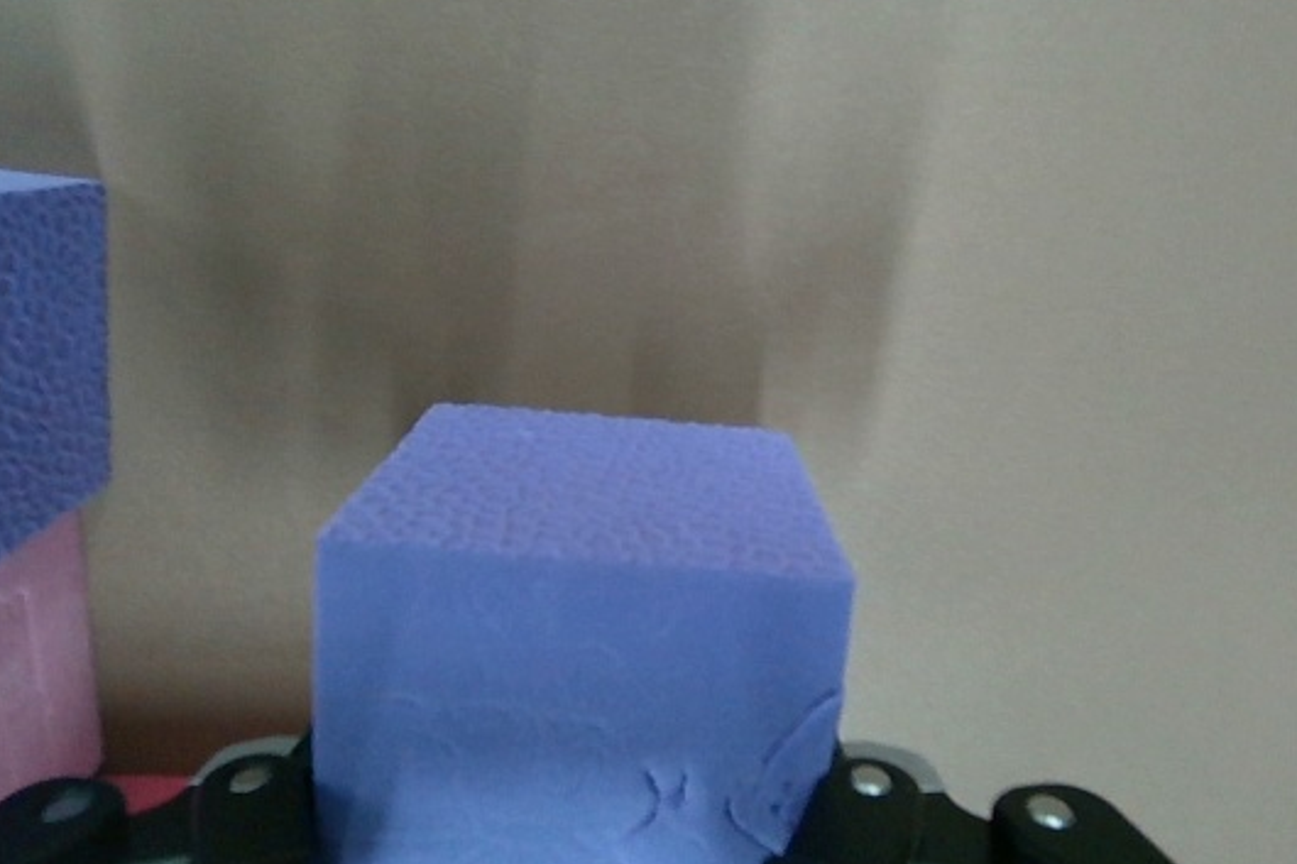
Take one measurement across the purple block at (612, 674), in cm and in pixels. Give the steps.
Actual size ~ 5.9 cm
Edge pixels: (316, 674), (840, 674)
Size in the image = 840 - 316 = 524 px
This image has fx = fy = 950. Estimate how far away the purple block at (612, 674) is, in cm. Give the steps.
Distance from the camera = focal length * actual size / size in the image = 950 * 5.9 / 524 = 10.7 cm
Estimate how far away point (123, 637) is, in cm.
19.6
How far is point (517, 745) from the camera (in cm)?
10.8
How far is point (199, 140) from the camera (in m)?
0.173
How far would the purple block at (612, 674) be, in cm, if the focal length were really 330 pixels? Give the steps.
Distance from the camera = focal length * actual size / size in the image = 330 * 5.9 / 524 = 3.7 cm
